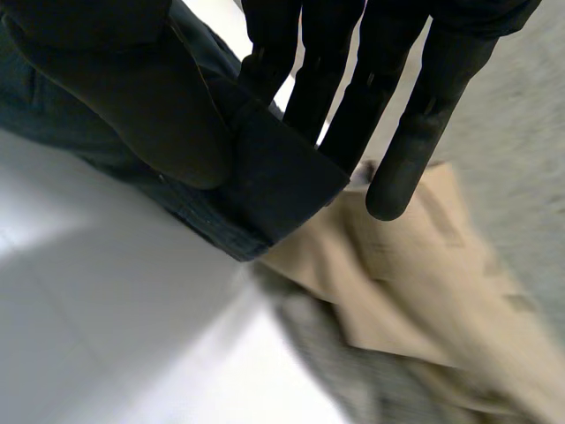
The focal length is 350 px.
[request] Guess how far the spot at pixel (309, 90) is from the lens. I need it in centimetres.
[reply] about 13.4 centimetres
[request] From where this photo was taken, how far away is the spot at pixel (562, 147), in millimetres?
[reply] about 502 millimetres
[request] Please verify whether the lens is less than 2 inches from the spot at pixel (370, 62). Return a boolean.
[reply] false
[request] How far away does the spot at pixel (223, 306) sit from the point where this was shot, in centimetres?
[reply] about 21.7 centimetres
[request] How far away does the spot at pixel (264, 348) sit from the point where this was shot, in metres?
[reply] about 0.222 metres
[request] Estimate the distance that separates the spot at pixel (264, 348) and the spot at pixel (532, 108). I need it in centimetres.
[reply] about 52.7 centimetres
